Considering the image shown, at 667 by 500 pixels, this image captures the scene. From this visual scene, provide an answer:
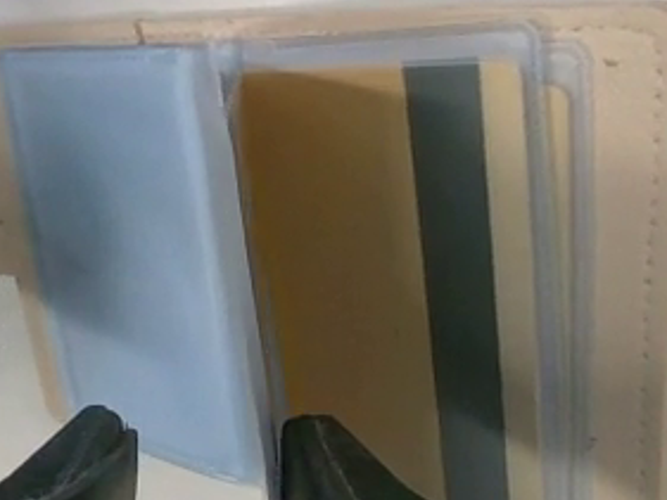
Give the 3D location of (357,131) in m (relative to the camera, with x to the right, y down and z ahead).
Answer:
(0.004, -0.019, 0.157)

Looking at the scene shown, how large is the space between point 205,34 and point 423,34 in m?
0.04

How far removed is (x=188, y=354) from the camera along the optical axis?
0.20 meters

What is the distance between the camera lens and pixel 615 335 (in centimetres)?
14.7

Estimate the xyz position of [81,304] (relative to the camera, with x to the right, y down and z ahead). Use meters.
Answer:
(-0.060, 0.013, 0.216)

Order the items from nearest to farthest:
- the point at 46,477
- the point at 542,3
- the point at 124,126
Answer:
the point at 46,477 < the point at 542,3 < the point at 124,126

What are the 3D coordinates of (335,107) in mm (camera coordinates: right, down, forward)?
(0, -24, 158)

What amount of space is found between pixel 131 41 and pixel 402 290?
2.91 inches

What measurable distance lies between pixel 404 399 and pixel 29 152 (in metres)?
0.10

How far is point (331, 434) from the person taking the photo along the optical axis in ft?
0.40

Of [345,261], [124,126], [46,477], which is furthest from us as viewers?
[124,126]

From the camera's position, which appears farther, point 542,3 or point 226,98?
point 226,98

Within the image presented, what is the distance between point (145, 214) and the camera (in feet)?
0.63

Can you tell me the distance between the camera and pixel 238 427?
0.648 ft

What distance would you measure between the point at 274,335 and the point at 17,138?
0.257 feet

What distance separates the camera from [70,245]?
0.692 ft

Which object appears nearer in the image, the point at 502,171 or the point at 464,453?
the point at 502,171

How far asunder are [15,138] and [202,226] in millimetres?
58

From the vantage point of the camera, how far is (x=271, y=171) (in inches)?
6.65

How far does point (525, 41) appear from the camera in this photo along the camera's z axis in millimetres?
142

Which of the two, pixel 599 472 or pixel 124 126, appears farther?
pixel 124 126

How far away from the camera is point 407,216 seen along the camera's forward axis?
0.514ft

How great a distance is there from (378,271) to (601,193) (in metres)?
0.04
